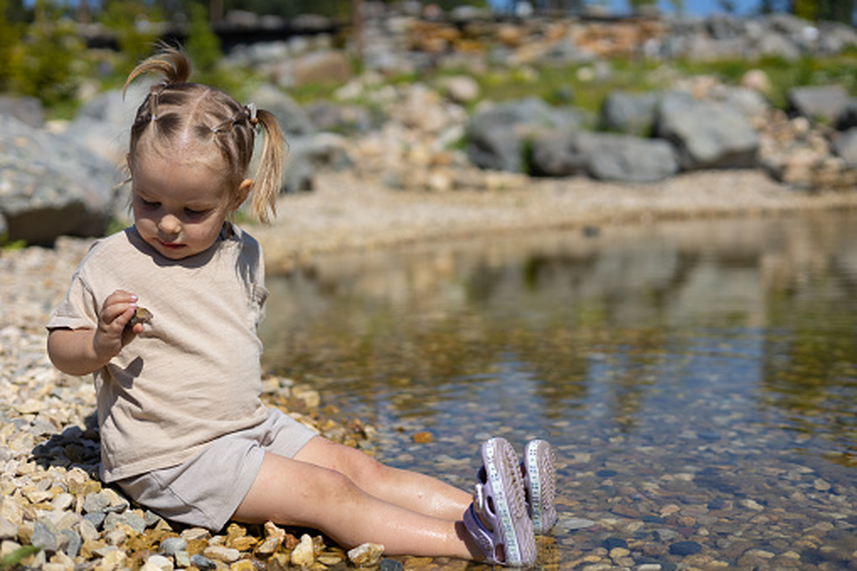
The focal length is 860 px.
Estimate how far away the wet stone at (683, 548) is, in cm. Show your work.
Edge pixels: (668, 551), (701, 545)
True size: about 9.1 cm
Size in the image = sqrt((701 - 668)^2 + (551 - 545)^2) = 34 px
Depth = focal length * true size / size in the image = 860 * 9.1 / 34 = 230.2 cm
